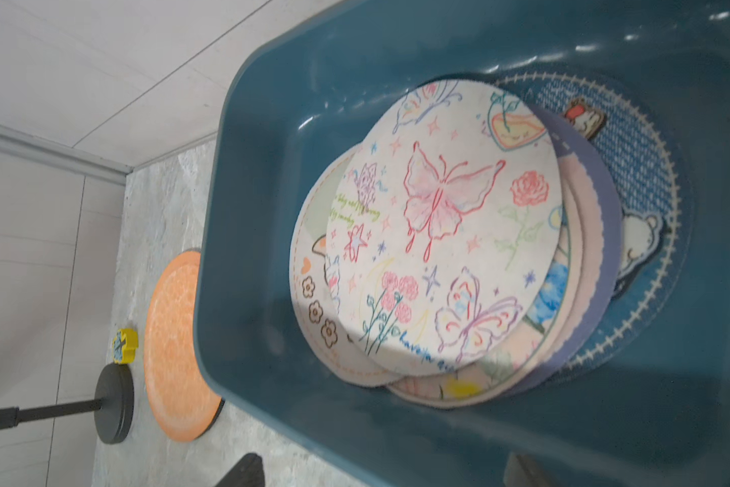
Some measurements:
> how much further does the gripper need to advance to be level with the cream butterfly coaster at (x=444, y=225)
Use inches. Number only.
5.9
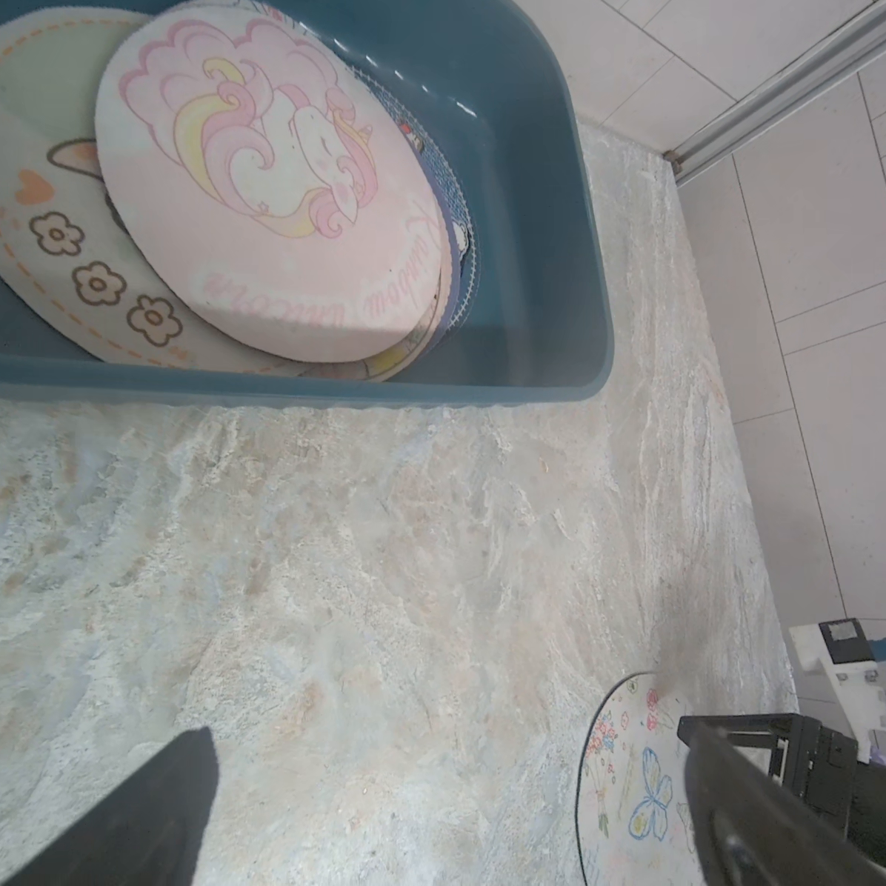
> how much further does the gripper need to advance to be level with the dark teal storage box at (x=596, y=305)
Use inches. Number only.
10.4
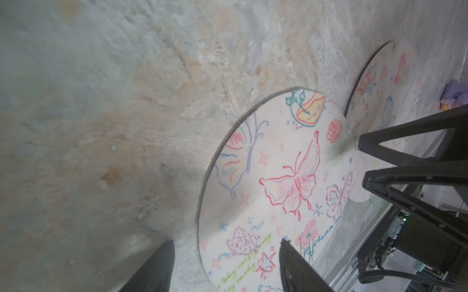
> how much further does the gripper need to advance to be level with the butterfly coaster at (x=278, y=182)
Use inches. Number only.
1.5
